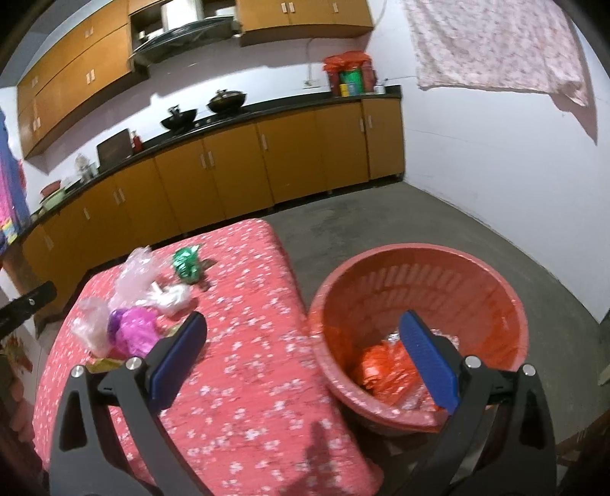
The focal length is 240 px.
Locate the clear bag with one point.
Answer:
(134, 279)

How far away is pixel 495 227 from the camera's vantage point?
1.056 metres

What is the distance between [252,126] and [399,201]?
116.5cm

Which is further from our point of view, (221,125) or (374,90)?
(374,90)

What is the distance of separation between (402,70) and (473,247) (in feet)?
4.608

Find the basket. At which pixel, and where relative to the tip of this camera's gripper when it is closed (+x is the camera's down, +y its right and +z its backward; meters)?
[419, 282], offset (0.021, 0.193, -0.228)

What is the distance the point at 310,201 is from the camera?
182.6 cm

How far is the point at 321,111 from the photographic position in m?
1.442

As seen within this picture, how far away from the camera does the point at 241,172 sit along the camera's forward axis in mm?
1529

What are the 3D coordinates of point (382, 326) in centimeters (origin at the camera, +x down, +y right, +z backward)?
(14.4, 14.3, -39.9)

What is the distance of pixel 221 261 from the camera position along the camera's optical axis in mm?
399

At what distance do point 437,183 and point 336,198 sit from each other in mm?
802

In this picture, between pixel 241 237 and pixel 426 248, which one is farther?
pixel 241 237

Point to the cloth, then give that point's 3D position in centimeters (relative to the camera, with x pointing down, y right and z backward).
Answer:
(248, 363), at (12.1, -6.0, -22.3)

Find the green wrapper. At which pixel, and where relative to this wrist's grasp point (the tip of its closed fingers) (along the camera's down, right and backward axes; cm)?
[187, 265], offset (-1.0, -18.2, -20.1)

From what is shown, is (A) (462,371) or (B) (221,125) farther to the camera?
(B) (221,125)

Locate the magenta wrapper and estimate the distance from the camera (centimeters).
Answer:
(134, 328), 20.9 centimeters

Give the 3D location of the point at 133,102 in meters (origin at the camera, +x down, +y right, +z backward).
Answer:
(-1.331, -1.549, -1.368)

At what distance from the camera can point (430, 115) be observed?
1271 millimetres

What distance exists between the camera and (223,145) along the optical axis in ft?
4.591

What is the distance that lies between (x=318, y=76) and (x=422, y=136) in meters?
1.105

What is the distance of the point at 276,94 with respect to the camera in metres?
1.749
